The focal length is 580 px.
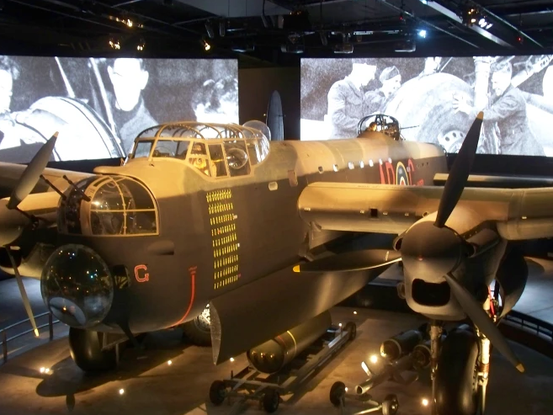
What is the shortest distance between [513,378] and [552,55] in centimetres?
1329

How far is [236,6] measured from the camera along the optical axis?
17093 millimetres

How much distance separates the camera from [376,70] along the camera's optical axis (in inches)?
858

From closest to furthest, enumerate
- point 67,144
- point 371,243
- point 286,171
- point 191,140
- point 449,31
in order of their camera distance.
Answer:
1. point 191,140
2. point 286,171
3. point 371,243
4. point 67,144
5. point 449,31

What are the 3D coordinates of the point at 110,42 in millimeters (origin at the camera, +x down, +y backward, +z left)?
(-4876, -17139, 4902)

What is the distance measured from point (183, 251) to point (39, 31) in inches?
583

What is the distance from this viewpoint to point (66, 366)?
10531 mm

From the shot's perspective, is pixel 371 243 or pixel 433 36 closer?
pixel 371 243

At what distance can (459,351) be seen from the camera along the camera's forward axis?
856cm

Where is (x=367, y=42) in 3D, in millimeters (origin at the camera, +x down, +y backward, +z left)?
(-5970, -21047, -3289)

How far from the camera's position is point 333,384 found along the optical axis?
9.10 meters

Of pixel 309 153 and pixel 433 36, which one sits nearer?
pixel 309 153

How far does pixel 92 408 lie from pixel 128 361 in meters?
1.91

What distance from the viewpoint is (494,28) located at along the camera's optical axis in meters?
19.1

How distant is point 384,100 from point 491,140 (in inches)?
158

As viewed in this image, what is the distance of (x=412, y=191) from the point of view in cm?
931

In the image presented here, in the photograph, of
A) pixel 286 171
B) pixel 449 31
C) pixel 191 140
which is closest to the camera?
pixel 191 140

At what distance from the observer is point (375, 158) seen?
512 inches

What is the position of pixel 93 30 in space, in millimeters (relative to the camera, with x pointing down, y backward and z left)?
(-5813, -19059, 6007)

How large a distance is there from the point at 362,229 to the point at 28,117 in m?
12.2

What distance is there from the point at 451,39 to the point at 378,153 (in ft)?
36.6

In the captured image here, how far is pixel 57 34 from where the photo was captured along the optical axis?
19.3m

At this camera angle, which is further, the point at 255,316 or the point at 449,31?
the point at 449,31
